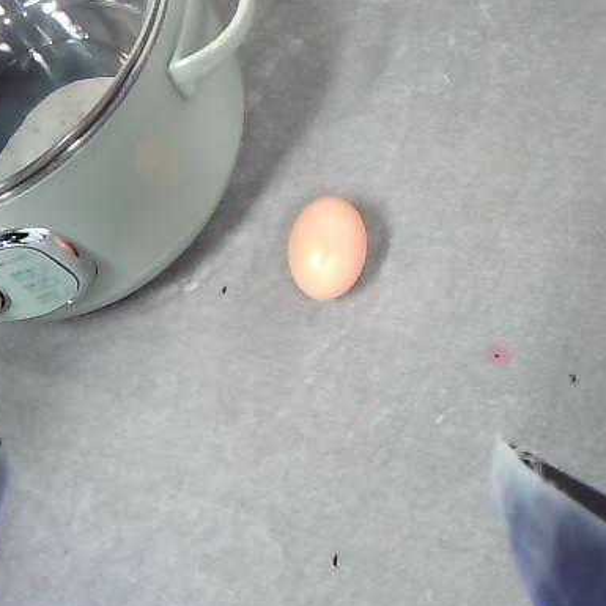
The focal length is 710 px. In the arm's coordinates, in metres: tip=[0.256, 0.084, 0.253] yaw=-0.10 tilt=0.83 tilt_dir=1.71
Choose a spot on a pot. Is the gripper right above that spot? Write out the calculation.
Pot: pixel (10, 134)
Spot straight below the gripper: (381, 572)
Error right in the image ≈ -0.219 m
Error up in the image ≈ 0.266 m
Image right, in the arm's axes = (cos(yaw), sin(yaw)) = (cos(-0.10), sin(-0.10)) = (0.995, -0.100)
Image up, in the arm's axes = (-sin(yaw), cos(yaw)) = (0.100, 0.995)
Move = error right · image right + error up · image up = -0.219 · (0.995, -0.100) + 0.266 · (0.100, 0.995) = (-0.191, 0.287) m
Goal = tip + move = (0.256, 0.084) + (-0.191, 0.287) = (0.065, 0.371) m
Length of the move = √((-0.191)² + 0.287²) = 0.345 m
Lined up (within 0.02 m)? 0.345 ≥ 0.02, so no
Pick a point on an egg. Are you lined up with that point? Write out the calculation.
Egg: pixel (328, 238)
Spot straight below the gripper: (381, 572)
Error right in the image ≈ -0.014 m
Error up in the image ≈ 0.161 m
Image right, in the arm's axes = (cos(yaw), sin(yaw)) = (cos(-0.10), sin(-0.10)) = (0.995, -0.100)
Image up, in the arm's axes = (-sin(yaw), cos(yaw)) = (0.100, 0.995)
Move = error right · image right + error up · image up = -0.014 · (0.995, -0.100) + 0.161 · (0.100, 0.995) = (0.002, 0.162) m
Goal = tip + move = (0.256, 0.084) + (0.002, 0.162) = (0.258, 0.246) m
Length of the move = √(0.002² + 0.162²) = 0.162 m
Lined up (within 0.02 m)? 0.162 ≥ 0.02, so no
